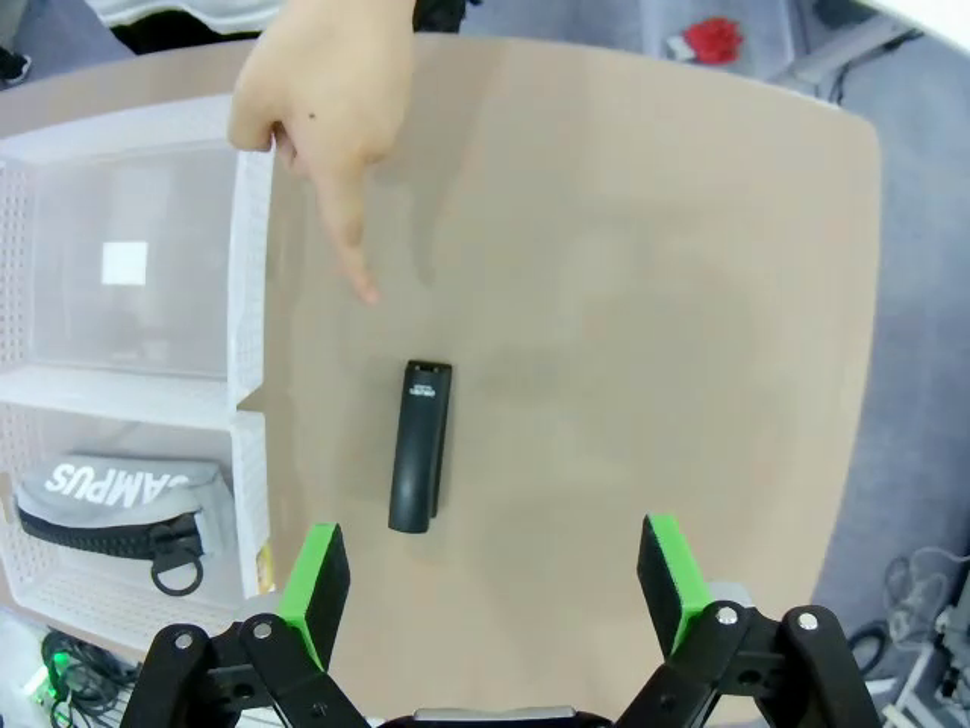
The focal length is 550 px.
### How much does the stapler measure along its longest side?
roughly 5 inches

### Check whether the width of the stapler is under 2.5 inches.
yes

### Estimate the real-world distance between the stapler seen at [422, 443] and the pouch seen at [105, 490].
roughly 11 inches

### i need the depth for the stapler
roughly 14 inches

